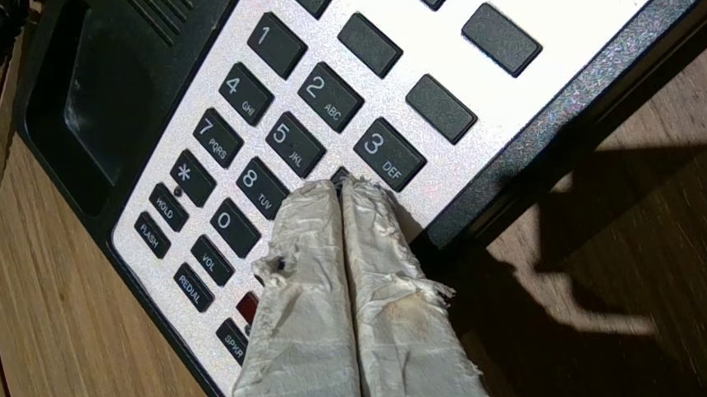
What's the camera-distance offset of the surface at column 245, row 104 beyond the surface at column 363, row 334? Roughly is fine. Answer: 2 in
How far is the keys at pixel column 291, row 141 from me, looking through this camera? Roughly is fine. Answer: 5 in
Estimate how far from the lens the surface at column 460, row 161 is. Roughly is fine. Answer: 5 in
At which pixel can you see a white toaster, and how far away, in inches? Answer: No white toaster in this image
